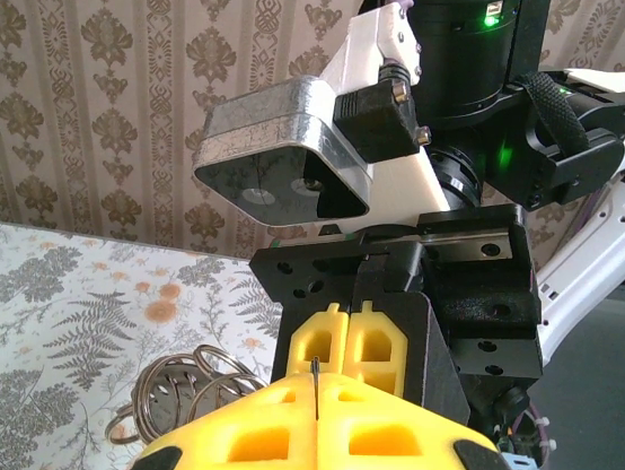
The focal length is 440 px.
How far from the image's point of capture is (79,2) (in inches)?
21.95

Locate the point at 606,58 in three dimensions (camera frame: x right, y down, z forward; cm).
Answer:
(39.1, -23.5, 58.2)

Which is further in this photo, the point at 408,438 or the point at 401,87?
the point at 401,87

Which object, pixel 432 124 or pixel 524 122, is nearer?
pixel 432 124

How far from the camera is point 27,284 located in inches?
23.10

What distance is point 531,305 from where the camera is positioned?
147 mm

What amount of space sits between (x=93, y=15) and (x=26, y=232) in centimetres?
34.1

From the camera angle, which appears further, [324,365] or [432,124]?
[432,124]

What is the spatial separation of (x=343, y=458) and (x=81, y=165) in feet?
2.441

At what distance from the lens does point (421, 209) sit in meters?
0.157

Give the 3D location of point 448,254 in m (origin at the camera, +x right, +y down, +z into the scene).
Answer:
(0.047, 0.007, 0.153)

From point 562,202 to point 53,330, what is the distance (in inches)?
22.04

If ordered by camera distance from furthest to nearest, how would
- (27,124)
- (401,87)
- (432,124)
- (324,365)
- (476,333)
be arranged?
(27,124) > (432,124) > (476,333) > (324,365) > (401,87)

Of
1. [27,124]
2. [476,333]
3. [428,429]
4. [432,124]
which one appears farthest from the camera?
[27,124]

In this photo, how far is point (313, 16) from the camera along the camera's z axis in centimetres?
55.7

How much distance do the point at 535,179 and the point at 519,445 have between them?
0.420 metres

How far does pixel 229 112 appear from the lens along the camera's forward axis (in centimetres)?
12.4

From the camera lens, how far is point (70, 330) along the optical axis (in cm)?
53.8

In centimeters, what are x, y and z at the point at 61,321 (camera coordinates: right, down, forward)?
(-31.7, 10.9, 54.7)

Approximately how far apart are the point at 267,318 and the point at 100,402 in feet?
0.752

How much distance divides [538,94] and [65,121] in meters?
0.659

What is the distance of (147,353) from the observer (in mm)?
531

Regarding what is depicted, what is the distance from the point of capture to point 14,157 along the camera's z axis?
68.7 centimetres
